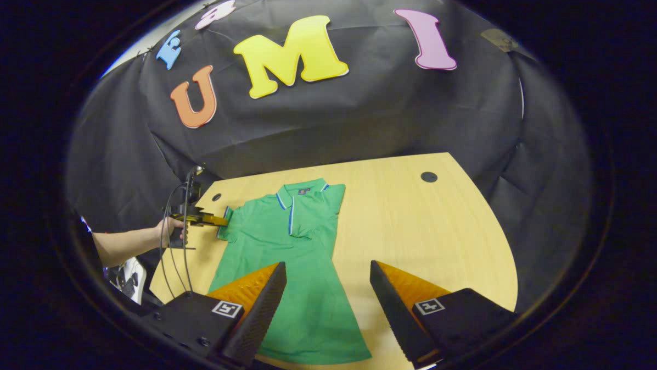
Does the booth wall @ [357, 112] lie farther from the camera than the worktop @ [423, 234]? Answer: yes
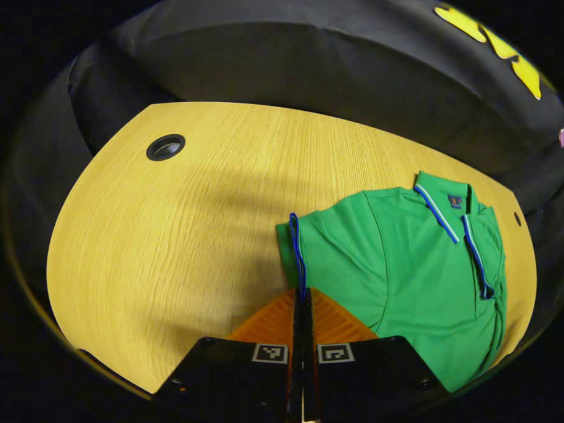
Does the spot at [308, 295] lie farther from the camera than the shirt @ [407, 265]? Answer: no
